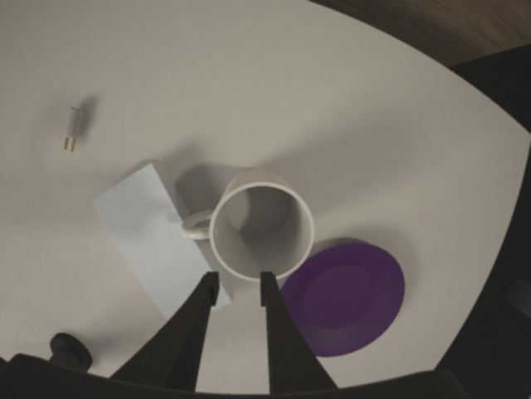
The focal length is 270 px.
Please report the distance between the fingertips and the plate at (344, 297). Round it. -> It's 11 inches.
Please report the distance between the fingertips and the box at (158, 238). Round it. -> It's 8 inches.
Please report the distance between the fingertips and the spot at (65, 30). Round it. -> It's 16 inches.
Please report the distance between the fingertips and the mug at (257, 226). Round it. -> It's 8 inches.
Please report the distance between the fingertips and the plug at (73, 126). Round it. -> It's 12 inches.
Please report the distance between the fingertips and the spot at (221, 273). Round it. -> It's 8 inches.
